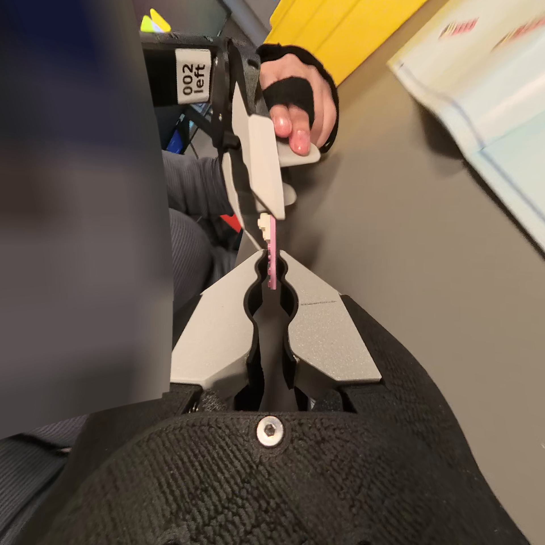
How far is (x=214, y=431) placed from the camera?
50 mm

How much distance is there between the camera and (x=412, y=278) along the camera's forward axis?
124 millimetres

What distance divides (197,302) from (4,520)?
11.05 inches

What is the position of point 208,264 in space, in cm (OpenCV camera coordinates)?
(-9.4, -1.1, 33.8)

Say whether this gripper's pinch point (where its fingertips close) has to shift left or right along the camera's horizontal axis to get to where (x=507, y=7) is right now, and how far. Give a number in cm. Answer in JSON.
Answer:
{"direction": "right", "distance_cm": 15.6}

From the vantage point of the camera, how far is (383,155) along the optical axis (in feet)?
0.600

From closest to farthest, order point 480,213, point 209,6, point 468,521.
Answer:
point 468,521 → point 480,213 → point 209,6

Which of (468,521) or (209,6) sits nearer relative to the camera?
(468,521)

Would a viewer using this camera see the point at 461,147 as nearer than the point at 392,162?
Yes

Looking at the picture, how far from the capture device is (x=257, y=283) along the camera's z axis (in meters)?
0.103

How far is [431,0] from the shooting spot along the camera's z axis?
225 mm

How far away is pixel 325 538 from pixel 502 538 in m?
0.032

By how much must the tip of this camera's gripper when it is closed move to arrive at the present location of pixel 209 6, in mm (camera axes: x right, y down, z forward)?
(-298, -1235, 921)

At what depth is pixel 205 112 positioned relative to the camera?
2550 mm

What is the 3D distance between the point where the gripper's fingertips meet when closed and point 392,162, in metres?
0.116

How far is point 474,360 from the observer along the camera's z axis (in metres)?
0.091

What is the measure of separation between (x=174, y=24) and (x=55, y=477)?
1727 millimetres

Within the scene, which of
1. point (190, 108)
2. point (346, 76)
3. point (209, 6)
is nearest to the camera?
point (346, 76)

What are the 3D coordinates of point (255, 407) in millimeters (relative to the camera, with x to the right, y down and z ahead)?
(-13, 101, 171)

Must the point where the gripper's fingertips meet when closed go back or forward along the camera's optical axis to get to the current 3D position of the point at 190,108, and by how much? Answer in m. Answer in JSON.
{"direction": "forward", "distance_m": 1.397}

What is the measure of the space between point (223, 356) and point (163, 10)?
1.723 metres

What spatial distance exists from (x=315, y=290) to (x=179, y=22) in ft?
5.533

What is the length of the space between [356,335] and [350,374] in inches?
0.62

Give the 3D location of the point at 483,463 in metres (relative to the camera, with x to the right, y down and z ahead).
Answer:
(0.072, 0.065, 0.078)

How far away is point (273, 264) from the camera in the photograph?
0.136m

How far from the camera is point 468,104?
119mm

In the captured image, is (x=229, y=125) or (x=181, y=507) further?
(x=229, y=125)
